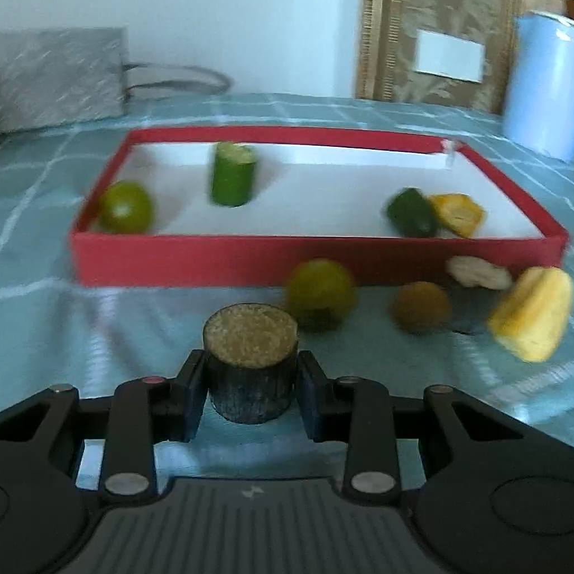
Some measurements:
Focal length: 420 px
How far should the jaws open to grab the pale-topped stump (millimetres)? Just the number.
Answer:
29
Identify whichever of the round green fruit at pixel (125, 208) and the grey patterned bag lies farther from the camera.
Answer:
grey patterned bag
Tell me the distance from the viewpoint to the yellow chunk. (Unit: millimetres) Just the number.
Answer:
169
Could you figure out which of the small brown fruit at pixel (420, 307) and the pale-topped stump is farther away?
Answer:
small brown fruit
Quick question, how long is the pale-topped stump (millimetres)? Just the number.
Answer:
43
